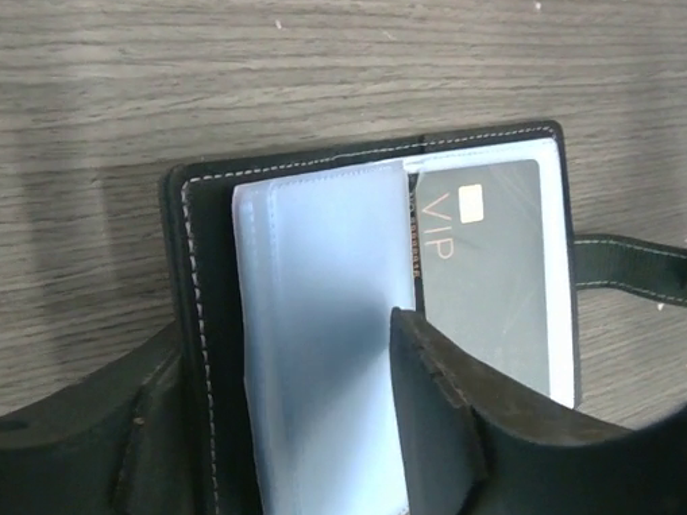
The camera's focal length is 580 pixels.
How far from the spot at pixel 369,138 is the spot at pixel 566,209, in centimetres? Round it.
8

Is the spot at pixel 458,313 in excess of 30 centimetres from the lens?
Nope.

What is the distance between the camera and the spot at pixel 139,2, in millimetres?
135

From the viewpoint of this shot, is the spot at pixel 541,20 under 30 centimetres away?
Yep.

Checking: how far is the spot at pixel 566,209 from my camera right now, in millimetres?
202

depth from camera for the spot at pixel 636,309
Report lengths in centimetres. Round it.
24

